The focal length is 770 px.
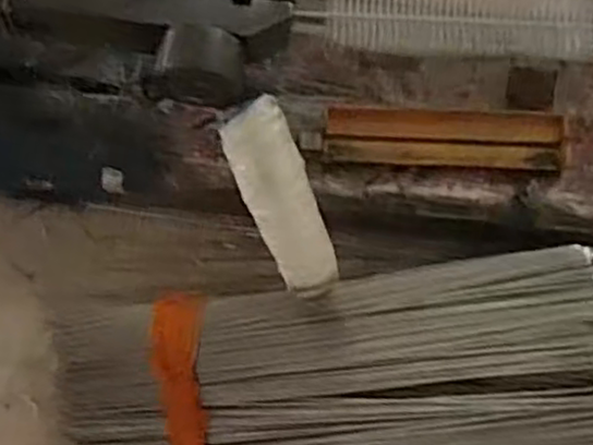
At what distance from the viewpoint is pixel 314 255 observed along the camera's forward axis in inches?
12.67

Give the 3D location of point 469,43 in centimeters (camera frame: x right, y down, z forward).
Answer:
(8.9, -9.2, 40.3)

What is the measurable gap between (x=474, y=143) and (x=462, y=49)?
5.2 cm

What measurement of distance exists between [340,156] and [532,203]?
0.319ft

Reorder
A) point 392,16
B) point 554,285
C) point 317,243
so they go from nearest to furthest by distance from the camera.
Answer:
point 317,243, point 554,285, point 392,16

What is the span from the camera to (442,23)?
0.405 metres

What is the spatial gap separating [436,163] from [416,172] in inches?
0.43

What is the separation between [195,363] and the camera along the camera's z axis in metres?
0.353

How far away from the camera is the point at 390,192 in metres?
0.381

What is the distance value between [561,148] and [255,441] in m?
0.207

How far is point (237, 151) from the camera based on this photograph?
302 millimetres

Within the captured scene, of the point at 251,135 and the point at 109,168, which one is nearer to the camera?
the point at 251,135

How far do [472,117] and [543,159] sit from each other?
0.040 metres

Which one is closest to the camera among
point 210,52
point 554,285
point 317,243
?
point 210,52

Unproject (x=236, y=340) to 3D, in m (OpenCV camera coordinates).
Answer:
(-0.028, 0.056, 0.360)

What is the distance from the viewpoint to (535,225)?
38.2 centimetres

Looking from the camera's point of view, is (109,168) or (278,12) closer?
(278,12)

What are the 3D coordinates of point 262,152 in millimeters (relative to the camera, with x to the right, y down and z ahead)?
(-13, -27, 300)

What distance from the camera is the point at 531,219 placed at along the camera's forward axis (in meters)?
0.382

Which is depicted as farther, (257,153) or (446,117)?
(446,117)

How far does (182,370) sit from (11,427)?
0.367 feet

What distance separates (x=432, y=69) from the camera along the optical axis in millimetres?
398

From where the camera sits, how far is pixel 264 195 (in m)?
0.307
